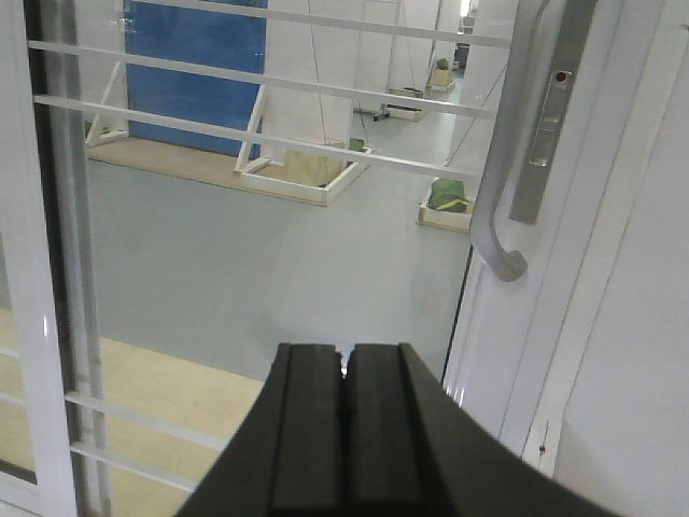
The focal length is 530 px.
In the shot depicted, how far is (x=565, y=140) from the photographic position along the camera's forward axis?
50.9 cm

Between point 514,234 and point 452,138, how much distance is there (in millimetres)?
117

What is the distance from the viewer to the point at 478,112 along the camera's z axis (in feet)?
1.728

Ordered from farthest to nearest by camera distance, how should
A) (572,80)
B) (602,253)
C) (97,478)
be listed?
1. (97,478)
2. (602,253)
3. (572,80)

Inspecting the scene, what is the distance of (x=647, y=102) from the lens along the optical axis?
19.18 inches

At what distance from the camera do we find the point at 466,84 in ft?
1.722

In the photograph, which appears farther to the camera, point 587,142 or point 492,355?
point 492,355

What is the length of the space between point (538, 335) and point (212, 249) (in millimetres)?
407

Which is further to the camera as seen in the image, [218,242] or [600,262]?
[218,242]

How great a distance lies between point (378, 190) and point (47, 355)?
0.589 meters

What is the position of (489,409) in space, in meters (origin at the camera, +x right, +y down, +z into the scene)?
(0.178, 0.199, 0.629)

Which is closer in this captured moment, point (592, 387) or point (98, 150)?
point (592, 387)

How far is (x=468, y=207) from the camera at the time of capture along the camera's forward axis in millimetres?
572

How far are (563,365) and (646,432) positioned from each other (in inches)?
4.63

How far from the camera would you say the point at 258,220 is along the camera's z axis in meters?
0.648

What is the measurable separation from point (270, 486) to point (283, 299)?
619mm

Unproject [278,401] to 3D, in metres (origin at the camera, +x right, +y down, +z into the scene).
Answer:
(-0.010, 0.028, 0.092)

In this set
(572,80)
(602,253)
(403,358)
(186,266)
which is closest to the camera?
(403,358)

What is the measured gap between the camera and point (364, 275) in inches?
25.03

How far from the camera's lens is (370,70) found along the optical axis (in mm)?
543

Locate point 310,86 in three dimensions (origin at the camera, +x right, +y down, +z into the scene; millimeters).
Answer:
(-29, -162, 560)

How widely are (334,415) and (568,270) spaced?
52.5 centimetres

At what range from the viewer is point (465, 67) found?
51.7 cm
